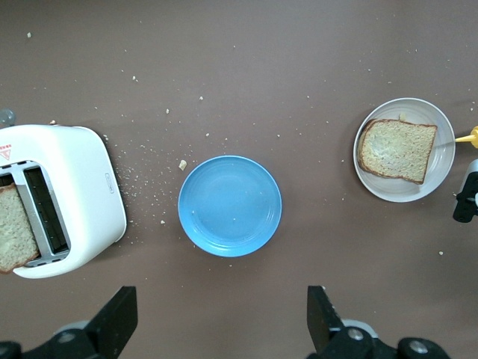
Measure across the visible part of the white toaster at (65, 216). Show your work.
True span ≈ 21.2 cm
Opposite edges: (51, 125), (73, 269)
Span in the image = sqrt((73 - 51)^2 + (269 - 125)^2) = 146 px
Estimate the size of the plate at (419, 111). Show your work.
True span ≈ 19.7 cm
Opposite edges: (404, 98), (404, 201)
Span in the image = 201 - 98 = 103 px
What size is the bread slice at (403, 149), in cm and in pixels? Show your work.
True span ≈ 13.7 cm
Opposite edges: (359, 141), (430, 155)
Span in the image = sqrt((430 - 359)^2 + (155 - 141)^2) = 72 px
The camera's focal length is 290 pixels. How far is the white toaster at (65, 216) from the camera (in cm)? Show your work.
Distance from the camera = focal length * true span / span in the image = 290 * 21.2 / 146 = 42.1 cm
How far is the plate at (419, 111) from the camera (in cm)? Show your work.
Distance from the camera = focal length * true span / span in the image = 290 * 19.7 / 103 = 55.5 cm
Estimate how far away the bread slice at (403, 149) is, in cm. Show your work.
Distance from the camera = focal length * true span / span in the image = 290 * 13.7 / 72 = 55.2 cm
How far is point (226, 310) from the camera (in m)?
0.605
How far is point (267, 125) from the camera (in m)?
0.557
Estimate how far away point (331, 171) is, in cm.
57.1
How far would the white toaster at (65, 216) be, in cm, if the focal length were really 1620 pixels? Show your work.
Distance from the camera = focal length * true span / span in the image = 1620 * 21.2 / 146 = 235.2 cm
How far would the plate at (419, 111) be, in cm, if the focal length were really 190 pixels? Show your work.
Distance from the camera = focal length * true span / span in the image = 190 * 19.7 / 103 = 36.3 cm
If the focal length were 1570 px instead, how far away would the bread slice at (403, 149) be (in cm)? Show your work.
Distance from the camera = focal length * true span / span in the image = 1570 * 13.7 / 72 = 298.7 cm
